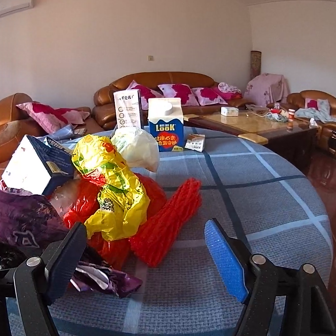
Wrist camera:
quick check: the coffee table located at (255, 123) or the LOOK milk carton located at (166, 130) closer to cam? Answer: LOOK milk carton
Where along the depth axis is pixel (51, 174), counting from the camera? I need it in inches. Answer: 6.4
the depth at the small pack located at (194, 142)? I need it in inches. Answer: 15.6
I want to know how far pixel (20, 131) is from the camera. I need it in inches. Answer: 40.4
Which sits closer to the camera, the yellow bag located at (115, 186) or the tall white box located at (127, 112), in this frame? Answer: yellow bag
Say which is nearer to the lens: pixel (122, 216) or pixel (124, 29). Answer: pixel (122, 216)
Pixel (138, 59) further away than pixel (263, 88)? Yes or no? Answer: No
What distance separates the coffee table located at (255, 123) from the yellow bag located at (115, 186)? I need it in inches. Answer: 56.4
